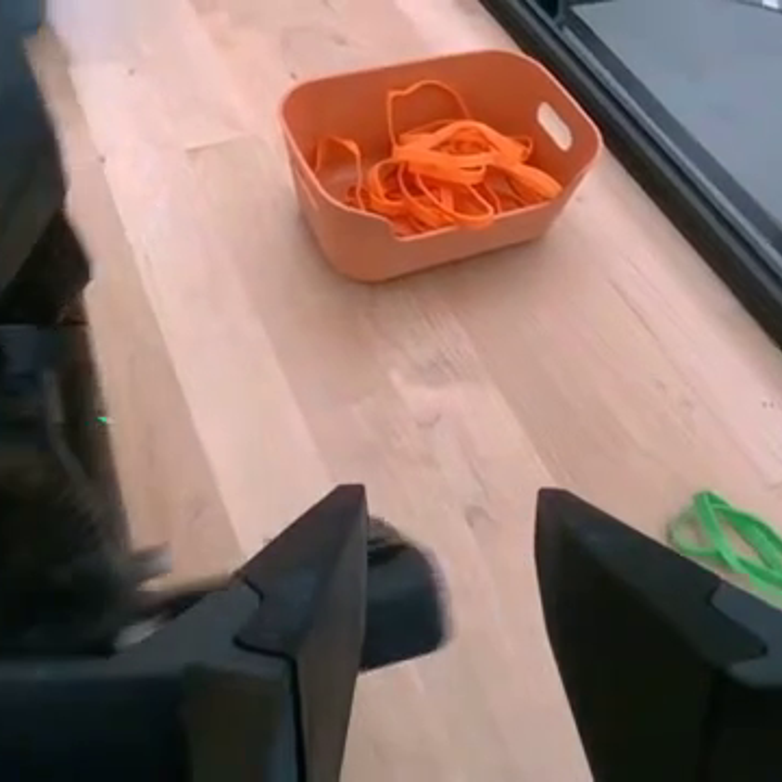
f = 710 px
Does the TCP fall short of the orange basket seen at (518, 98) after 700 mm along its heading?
No
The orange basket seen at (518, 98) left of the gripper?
No
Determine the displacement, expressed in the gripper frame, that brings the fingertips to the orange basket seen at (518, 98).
61 mm right; 73 mm up; 337 mm forward
